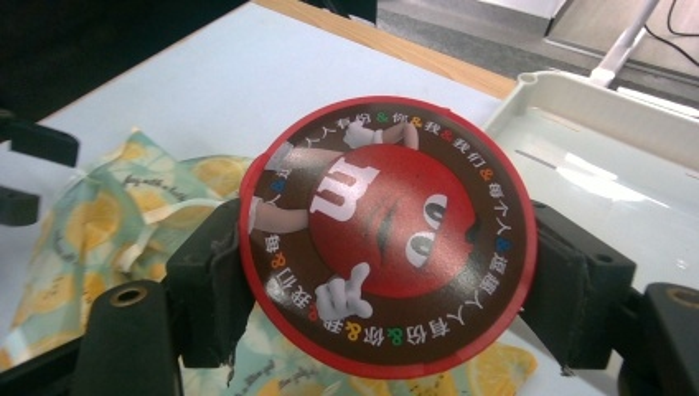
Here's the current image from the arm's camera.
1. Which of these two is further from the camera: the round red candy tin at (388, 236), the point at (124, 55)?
The point at (124, 55), by depth.
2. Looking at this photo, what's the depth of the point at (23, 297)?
Roughly 21.9cm from the viewpoint.
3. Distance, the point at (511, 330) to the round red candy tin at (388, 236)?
19.4cm or so.
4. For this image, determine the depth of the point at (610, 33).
Roughly 146.2cm.
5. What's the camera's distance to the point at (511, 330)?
22.8cm.
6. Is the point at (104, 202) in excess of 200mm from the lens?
Yes
